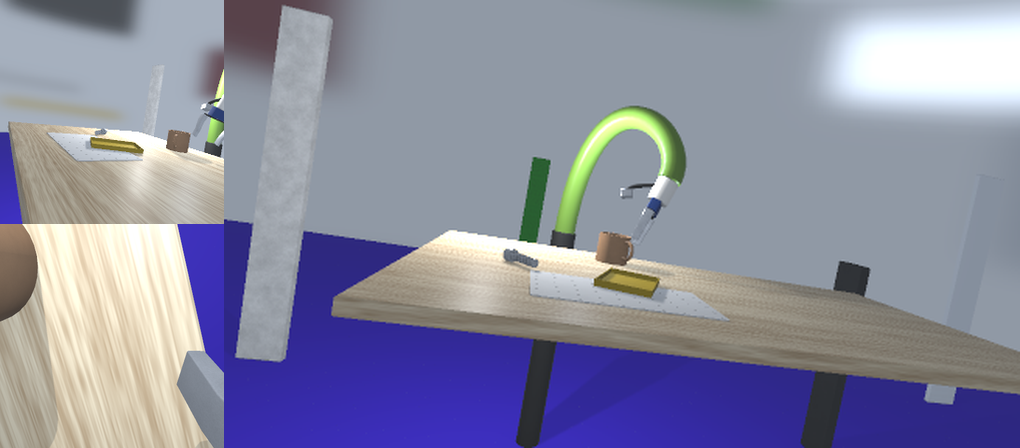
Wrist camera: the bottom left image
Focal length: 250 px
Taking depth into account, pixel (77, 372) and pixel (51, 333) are 38 millimetres apart.
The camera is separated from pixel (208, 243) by 937 millimetres.
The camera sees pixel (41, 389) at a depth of 211 millimetres.
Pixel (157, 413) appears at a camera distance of 210 millimetres.
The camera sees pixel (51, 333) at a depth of 198 millimetres.
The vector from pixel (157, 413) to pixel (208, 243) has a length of 865 millimetres.
